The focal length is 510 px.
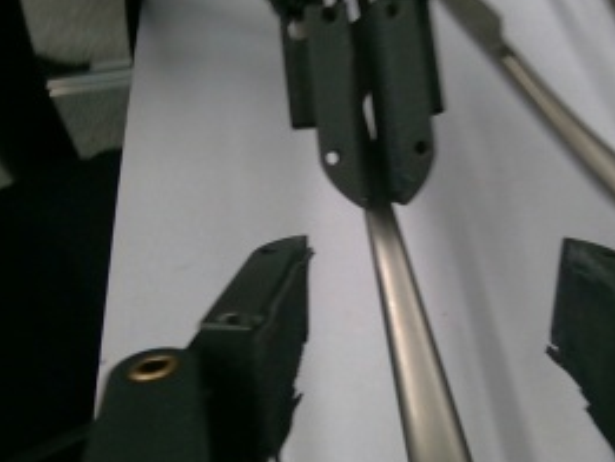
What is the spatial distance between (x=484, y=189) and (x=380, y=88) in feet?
0.391

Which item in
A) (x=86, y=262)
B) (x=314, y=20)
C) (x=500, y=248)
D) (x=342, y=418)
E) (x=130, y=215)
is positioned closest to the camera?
(x=314, y=20)

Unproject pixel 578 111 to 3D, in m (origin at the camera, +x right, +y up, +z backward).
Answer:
(0.127, 0.056, -0.225)

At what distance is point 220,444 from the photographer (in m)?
0.074

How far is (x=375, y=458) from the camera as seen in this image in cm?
16.7

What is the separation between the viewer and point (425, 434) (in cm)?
8.2

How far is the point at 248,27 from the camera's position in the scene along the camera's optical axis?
0.290m

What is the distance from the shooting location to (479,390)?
0.171m

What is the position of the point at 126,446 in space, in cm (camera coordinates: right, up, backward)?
(-1.9, -2.3, -5.6)

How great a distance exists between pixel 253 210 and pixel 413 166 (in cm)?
12.9

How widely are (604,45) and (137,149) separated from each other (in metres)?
0.238

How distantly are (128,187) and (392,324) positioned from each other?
0.179 m

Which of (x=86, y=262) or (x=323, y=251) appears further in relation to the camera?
(x=86, y=262)

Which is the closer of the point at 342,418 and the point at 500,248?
the point at 342,418

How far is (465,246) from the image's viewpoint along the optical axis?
0.200m

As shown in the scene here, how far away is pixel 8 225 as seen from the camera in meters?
0.301

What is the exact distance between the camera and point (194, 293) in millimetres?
211

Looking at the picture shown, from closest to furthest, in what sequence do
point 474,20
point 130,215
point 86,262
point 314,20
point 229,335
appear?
1. point 229,335
2. point 314,20
3. point 130,215
4. point 474,20
5. point 86,262

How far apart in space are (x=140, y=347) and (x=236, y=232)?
0.190ft

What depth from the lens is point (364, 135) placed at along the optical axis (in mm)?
109

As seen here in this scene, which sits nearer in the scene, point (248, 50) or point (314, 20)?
point (314, 20)

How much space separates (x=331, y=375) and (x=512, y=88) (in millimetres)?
161

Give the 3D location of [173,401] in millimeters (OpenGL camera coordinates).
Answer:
(-15, -20, -62)
